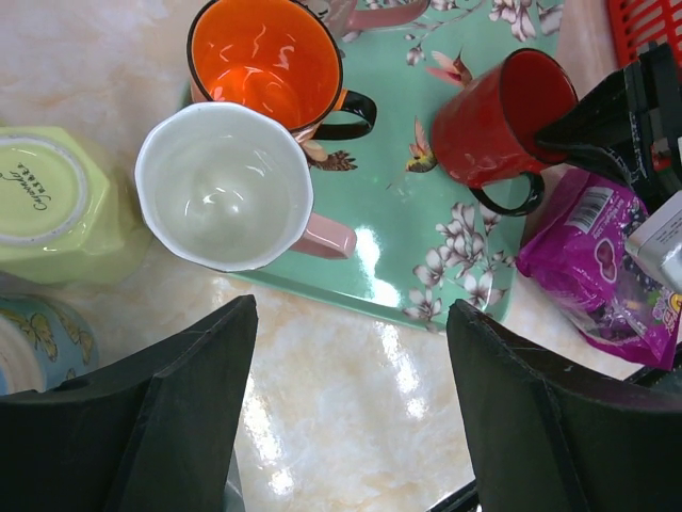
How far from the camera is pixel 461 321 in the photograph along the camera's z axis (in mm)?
127

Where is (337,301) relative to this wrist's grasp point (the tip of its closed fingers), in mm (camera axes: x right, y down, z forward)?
(-8, 16, 181)

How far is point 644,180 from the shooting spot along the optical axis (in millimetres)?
241

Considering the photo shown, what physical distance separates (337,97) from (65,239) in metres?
0.163

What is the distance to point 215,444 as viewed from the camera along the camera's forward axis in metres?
0.108

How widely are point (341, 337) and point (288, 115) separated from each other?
0.584 ft

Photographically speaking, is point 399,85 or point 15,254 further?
point 399,85

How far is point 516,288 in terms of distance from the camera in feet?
1.300

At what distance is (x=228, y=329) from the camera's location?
0.118 m

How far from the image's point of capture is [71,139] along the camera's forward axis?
0.185 meters

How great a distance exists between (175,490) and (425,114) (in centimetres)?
35.4

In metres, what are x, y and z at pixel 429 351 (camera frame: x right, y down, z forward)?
(0.072, 0.082, 0.360)

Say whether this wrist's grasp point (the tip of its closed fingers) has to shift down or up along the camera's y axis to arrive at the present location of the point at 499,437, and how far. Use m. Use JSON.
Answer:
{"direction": "down", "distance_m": 0.022}

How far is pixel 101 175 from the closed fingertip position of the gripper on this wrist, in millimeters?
131

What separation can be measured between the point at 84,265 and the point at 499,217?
1.101 feet

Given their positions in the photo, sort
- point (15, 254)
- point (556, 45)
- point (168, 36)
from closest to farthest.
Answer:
point (15, 254) < point (168, 36) < point (556, 45)

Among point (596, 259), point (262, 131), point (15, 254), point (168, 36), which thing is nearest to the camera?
point (15, 254)

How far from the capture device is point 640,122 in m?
0.249

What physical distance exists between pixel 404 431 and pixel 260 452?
119 mm

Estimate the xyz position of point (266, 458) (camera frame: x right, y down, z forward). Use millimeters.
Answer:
(-59, 149, 306)

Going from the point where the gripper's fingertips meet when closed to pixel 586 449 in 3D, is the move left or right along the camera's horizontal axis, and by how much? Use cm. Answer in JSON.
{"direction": "right", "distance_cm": 3.3}

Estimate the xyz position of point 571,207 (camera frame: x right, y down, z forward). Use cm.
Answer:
(19.7, -4.3, 36.2)

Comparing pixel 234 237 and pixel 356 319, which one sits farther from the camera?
pixel 356 319

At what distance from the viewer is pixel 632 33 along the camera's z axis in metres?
0.447

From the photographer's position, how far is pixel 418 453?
1.142 feet

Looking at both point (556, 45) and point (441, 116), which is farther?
point (556, 45)

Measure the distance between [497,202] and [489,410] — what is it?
0.324 metres
